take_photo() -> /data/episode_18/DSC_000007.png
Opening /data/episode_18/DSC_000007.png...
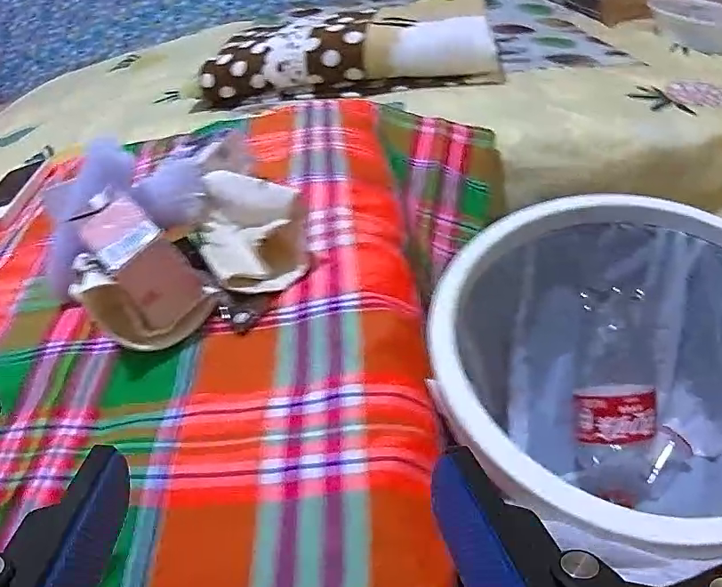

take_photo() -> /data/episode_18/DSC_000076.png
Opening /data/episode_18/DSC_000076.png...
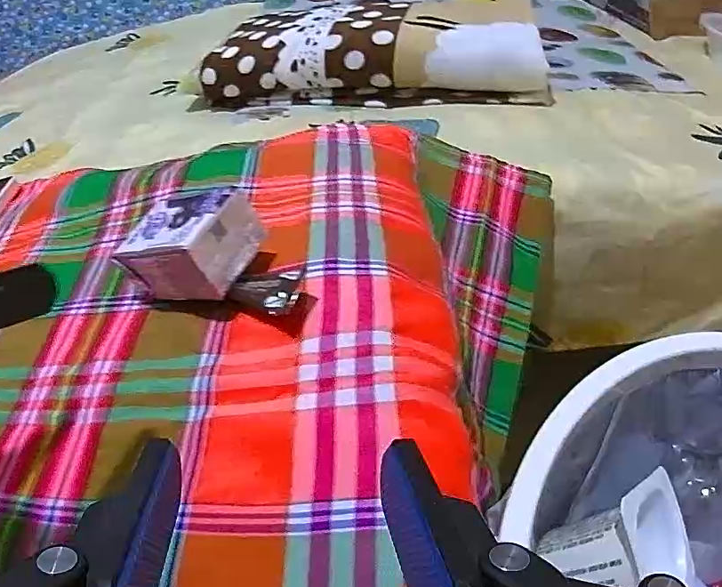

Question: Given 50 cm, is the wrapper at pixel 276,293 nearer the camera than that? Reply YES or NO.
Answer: YES.

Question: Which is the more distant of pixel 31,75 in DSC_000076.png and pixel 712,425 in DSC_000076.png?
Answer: Pixel 31,75 in DSC_000076.png.

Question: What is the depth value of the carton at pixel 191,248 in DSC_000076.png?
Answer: Approx. 24.9 cm.

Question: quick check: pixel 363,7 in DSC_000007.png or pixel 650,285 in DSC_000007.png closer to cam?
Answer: Pixel 650,285 in DSC_000007.png.

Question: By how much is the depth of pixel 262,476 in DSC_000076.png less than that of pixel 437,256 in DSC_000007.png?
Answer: 28.5 cm.

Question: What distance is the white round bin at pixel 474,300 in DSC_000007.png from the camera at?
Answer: Approx. 30.4 cm.

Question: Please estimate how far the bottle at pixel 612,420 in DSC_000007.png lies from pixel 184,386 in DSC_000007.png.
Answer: Approx. 24.9 cm.

